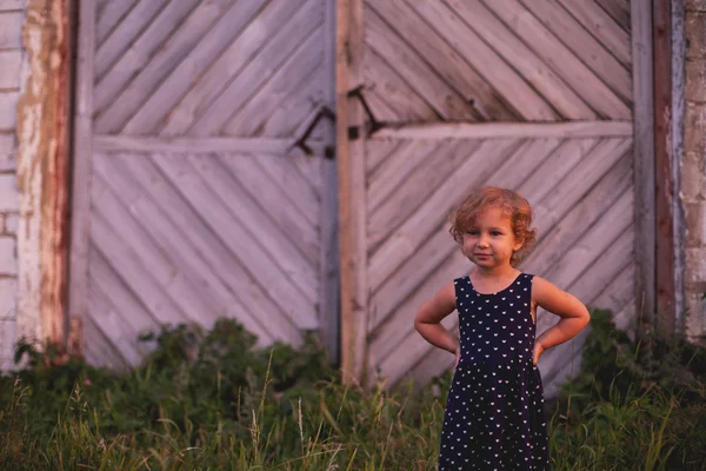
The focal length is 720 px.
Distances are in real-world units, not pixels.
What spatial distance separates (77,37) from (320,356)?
2.51 meters

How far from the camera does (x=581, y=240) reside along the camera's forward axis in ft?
13.6

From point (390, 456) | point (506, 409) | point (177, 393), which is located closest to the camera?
point (506, 409)

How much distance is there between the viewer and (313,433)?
3330 millimetres

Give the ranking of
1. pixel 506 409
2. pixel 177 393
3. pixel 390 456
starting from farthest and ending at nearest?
pixel 177 393 → pixel 390 456 → pixel 506 409

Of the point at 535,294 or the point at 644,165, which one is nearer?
the point at 535,294

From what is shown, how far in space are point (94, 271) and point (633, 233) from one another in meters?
3.27

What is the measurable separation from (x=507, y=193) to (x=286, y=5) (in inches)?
106

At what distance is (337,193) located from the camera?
4312mm

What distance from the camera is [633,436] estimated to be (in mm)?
3020

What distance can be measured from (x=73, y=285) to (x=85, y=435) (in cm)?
190

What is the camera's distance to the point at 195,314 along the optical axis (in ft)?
14.5

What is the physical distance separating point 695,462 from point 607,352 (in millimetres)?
1175

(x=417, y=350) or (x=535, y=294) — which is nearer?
(x=535, y=294)

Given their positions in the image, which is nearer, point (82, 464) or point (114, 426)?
point (82, 464)

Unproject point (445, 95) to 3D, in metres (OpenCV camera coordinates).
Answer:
(0.54, -0.82, 4.21)

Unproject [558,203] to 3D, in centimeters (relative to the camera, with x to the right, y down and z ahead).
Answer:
(119, -19, 416)

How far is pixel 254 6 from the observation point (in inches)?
176

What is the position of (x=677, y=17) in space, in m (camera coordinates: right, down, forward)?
(1.83, -1.23, 4.05)

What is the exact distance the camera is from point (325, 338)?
14.3ft

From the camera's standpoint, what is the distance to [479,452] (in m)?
2.21

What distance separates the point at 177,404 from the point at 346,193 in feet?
4.84

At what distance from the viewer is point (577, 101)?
420 centimetres
